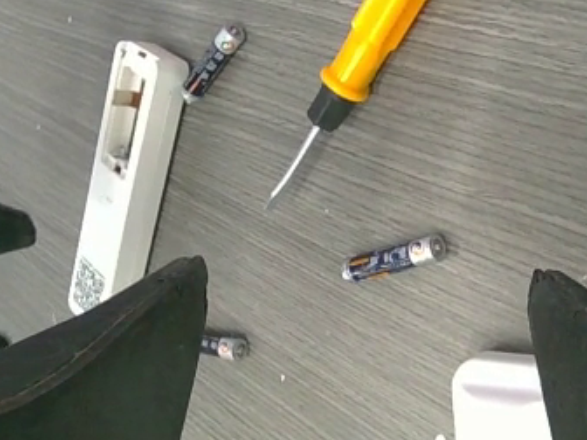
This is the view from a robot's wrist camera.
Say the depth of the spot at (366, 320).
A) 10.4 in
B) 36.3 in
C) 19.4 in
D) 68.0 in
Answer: A
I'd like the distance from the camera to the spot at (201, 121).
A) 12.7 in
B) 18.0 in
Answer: A
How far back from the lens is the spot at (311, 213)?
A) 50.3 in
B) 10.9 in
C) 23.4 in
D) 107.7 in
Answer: B
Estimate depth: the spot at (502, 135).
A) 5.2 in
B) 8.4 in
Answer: B
